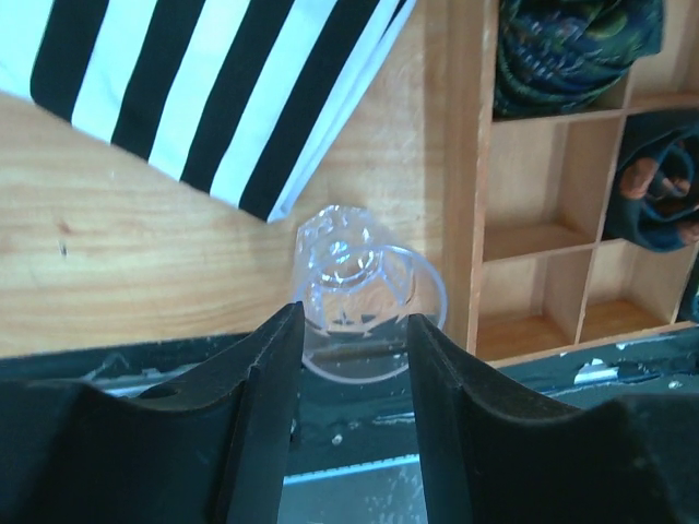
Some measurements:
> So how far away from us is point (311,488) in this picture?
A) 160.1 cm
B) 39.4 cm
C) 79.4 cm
B
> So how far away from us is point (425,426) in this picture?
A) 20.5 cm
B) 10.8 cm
B
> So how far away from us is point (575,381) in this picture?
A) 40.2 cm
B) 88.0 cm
A
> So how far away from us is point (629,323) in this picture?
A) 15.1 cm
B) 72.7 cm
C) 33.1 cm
C
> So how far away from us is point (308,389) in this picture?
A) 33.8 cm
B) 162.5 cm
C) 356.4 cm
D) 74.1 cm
A
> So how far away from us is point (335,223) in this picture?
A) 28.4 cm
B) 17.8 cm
A
